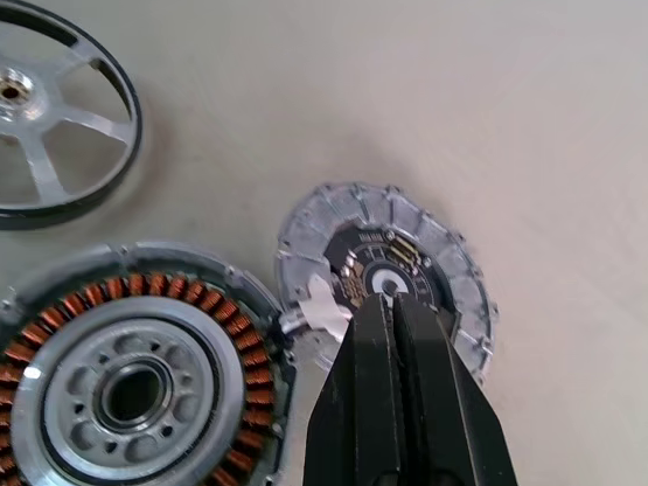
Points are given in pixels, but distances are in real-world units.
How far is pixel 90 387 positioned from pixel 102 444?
1.5 centimetres

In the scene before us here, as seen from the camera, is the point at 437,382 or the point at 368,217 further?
the point at 368,217

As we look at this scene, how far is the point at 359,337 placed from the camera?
0.249 ft

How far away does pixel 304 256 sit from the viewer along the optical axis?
0.149 m

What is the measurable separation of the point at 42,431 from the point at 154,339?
0.033 metres

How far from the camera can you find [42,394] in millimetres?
119

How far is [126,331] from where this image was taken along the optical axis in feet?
0.425

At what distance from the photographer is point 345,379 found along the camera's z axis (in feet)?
0.233

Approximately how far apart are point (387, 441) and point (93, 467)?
0.287 ft

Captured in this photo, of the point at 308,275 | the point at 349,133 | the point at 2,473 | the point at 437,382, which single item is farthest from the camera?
the point at 349,133

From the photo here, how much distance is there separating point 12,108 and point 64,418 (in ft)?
0.336

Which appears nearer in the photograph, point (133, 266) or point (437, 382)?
point (437, 382)

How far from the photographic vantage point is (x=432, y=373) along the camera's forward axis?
0.069 m

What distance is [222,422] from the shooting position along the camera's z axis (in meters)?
0.122

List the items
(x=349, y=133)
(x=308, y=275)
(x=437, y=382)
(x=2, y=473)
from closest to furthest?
(x=437, y=382) < (x=2, y=473) < (x=308, y=275) < (x=349, y=133)

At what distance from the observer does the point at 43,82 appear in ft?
0.527

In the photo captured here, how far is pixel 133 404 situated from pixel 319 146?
134 mm

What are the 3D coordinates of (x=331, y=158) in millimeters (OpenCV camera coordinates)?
(3, -39, 210)

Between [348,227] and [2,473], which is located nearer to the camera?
[2,473]

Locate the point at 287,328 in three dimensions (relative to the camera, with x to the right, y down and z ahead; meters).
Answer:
(-0.010, 0.025, 0.133)

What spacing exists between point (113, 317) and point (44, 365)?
2.0cm

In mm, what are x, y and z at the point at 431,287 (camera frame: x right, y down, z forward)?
(41, 17, 174)

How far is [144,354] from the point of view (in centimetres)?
12.8
